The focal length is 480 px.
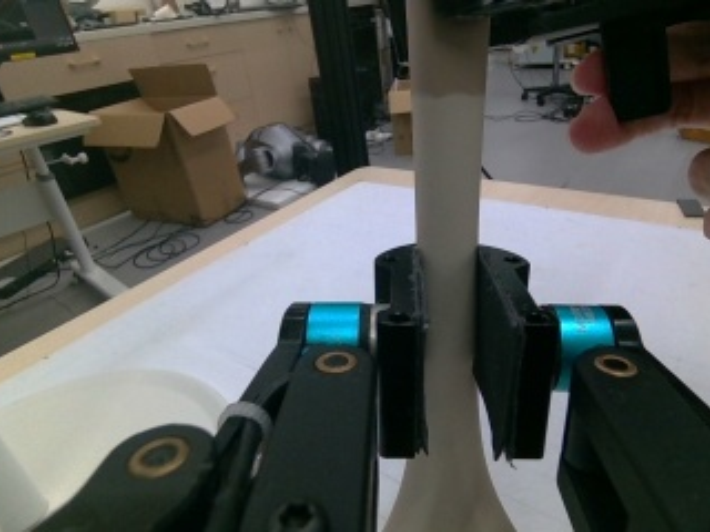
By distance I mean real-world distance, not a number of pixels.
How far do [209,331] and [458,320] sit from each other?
32.6 cm

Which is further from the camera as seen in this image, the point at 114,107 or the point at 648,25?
the point at 114,107

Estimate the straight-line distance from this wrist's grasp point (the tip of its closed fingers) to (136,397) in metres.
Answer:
0.270

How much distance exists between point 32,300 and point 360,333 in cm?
214.0

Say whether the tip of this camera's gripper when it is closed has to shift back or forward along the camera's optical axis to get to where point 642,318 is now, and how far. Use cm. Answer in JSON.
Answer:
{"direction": "forward", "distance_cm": 20.8}

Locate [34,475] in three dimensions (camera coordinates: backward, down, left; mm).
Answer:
(-275, 113, 171)

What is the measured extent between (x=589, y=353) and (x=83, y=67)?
108.39 inches

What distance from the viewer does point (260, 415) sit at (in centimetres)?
6.7

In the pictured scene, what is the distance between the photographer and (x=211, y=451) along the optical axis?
59mm

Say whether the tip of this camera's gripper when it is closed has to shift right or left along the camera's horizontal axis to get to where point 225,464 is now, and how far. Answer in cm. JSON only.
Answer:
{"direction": "left", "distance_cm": 3.6}

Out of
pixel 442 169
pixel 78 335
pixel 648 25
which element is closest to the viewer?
pixel 442 169

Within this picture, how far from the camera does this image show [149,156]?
2185mm

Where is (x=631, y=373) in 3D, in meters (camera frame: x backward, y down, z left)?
(-0.064, 0.015, -0.039)

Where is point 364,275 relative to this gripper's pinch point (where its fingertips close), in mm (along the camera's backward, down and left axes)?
(-316, 1, 11)

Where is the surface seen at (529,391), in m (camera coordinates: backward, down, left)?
(-0.073, 0.020, -0.027)

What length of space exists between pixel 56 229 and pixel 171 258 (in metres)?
0.514

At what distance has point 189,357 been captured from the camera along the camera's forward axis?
363 mm

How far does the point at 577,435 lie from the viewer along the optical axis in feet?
0.224

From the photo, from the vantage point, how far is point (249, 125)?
301.8 centimetres

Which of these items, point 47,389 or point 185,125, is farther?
point 185,125

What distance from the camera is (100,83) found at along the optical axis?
94.15 inches

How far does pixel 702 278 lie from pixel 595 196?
0.197 m

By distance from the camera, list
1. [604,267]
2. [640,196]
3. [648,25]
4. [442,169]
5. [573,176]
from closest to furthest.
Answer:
[442,169] < [648,25] < [604,267] < [640,196] < [573,176]

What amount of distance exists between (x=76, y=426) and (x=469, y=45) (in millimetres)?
318

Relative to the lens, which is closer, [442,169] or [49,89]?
[442,169]

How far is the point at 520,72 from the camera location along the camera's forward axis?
4524mm

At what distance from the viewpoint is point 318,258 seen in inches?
18.46
